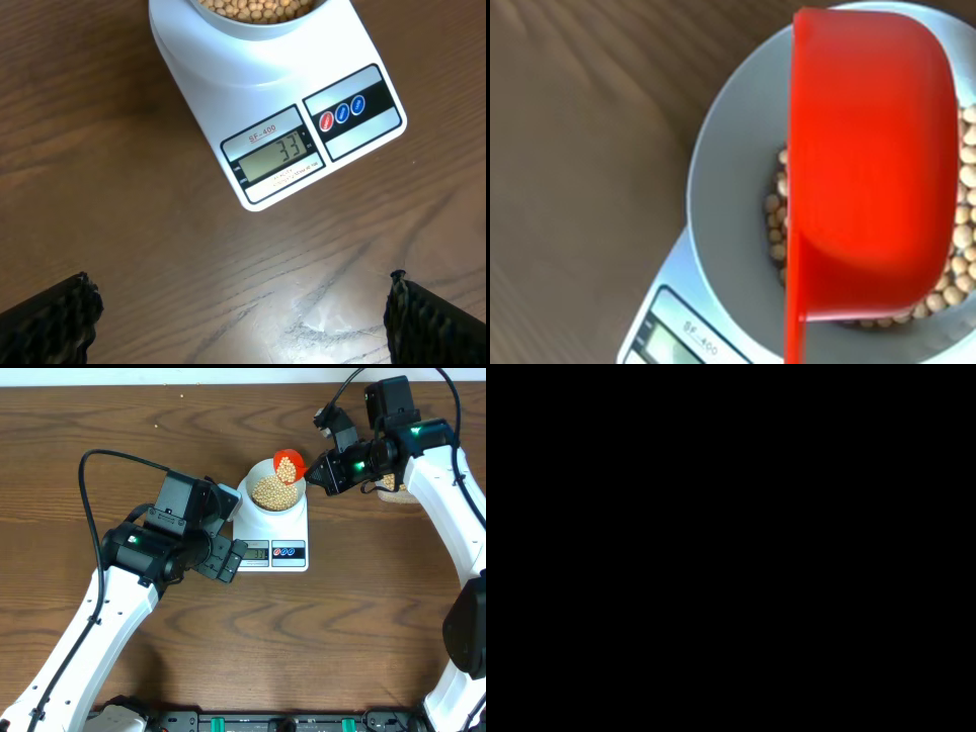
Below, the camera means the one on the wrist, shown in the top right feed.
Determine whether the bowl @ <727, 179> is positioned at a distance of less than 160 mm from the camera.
no
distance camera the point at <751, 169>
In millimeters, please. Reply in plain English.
It's 233 mm away.
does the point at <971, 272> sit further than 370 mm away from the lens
no
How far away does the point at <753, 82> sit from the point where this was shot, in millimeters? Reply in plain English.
Approximately 217 mm.
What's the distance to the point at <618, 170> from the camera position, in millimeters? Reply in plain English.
The depth is 351 mm.
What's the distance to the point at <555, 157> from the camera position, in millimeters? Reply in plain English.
380 mm or so.
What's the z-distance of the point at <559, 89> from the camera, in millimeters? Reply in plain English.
Close to 387 mm.
